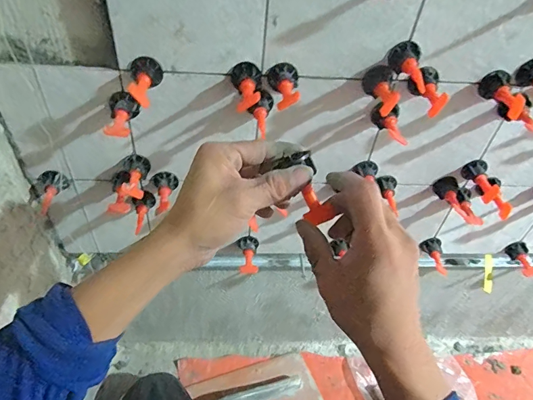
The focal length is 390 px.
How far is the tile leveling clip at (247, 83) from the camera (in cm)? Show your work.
Endpoints: (245, 61), (244, 111)
Physical size: about 5.1 cm
Size in pixels = sqrt((245 - 244)^2 + (111 - 61)^2) = 50 px
Depth = focal length * physical size / size in pixels = 390 * 5.1 / 50 = 39.8 cm
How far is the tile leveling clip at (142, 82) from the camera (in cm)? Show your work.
Endpoints: (144, 56), (144, 108)
Physical size: about 5.3 cm
Size in pixels = 108 - 56 = 52 px
Depth = focal length * physical size / size in pixels = 390 * 5.3 / 52 = 39.8 cm
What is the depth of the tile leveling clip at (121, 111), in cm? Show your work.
Endpoints: (127, 91), (117, 137)
Physical size: about 5.0 cm
Size in pixels = sqrt((127 - 117)^2 + (137 - 91)^2) = 47 px
Depth = focal length * physical size / size in pixels = 390 * 5.0 / 47 = 41.5 cm
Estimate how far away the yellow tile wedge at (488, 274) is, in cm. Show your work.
Endpoints: (489, 254), (487, 293)
Physical size: about 6.6 cm
Size in pixels = sqrt((489 - 487)^2 + (293 - 254)^2) = 39 px
Depth = focal length * physical size / size in pixels = 390 * 6.6 / 39 = 66.0 cm
